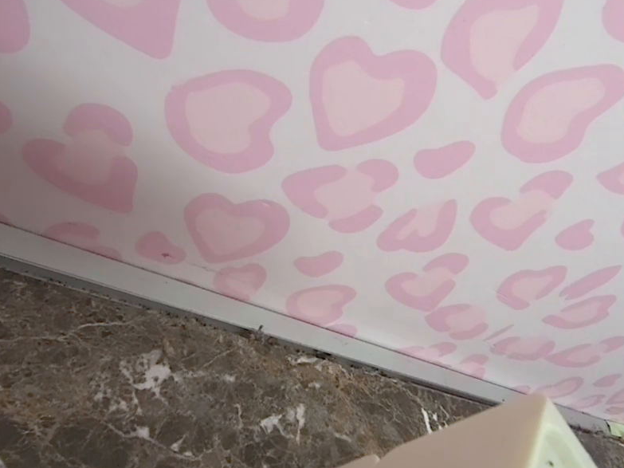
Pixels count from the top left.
Q: Which is closer to where the photo was taken from, point <40, 173> or point <610, 363>?
A: point <40, 173>
Q: What distance is point <131, 297> from the camera at in metres? Digits only.
A: 0.355
Q: Less than 0.86m from the camera: is that where point <364, 380> is?
A: yes
Q: What is the direct line distance between point <364, 380> and point <154, 279> in metres? Digits only.
A: 0.191
